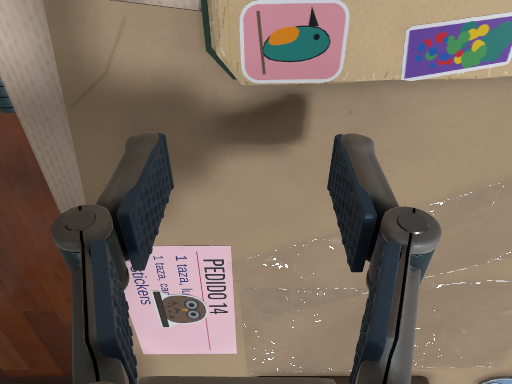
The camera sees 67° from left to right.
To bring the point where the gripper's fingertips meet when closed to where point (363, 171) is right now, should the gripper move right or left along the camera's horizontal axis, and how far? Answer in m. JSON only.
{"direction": "right", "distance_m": 0.035}

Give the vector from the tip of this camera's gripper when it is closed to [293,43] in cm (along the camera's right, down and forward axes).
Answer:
(1.7, -5.4, 1.6)

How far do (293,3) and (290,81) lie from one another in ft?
0.099

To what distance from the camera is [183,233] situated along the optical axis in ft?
0.747

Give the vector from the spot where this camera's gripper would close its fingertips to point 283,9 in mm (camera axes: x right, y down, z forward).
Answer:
(13, -64, 8)

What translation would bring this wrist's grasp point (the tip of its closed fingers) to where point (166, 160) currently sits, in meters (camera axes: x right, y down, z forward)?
(-0.031, -0.007, 0.005)

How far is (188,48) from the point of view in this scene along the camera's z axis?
16.0cm

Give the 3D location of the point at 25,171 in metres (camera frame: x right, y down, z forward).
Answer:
(-0.677, -0.060, 1.128)

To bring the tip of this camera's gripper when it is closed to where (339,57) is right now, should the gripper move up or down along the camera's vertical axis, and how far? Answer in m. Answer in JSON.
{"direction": "up", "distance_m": 0.050}

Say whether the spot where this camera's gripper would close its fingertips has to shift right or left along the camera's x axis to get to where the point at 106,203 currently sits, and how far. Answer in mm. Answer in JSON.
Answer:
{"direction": "left", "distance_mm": 40}

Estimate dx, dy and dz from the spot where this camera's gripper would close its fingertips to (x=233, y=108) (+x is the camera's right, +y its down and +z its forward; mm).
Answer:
(-8, -34, 41)

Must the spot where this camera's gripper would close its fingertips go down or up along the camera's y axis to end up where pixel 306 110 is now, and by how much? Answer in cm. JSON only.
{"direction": "up", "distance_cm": 3.3}

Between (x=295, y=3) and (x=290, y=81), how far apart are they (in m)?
0.030

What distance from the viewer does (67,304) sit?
5.040 ft

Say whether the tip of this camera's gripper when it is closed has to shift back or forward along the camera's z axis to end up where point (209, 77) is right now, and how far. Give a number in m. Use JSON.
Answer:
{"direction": "forward", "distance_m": 0.032}

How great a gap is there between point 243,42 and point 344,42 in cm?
4.0

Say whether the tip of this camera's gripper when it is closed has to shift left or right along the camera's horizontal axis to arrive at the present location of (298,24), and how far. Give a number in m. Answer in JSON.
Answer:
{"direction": "right", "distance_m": 0.019}

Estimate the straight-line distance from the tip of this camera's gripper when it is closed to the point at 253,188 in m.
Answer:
0.071

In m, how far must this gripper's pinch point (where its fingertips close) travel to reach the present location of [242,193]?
0.073

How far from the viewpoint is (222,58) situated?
15.8 centimetres
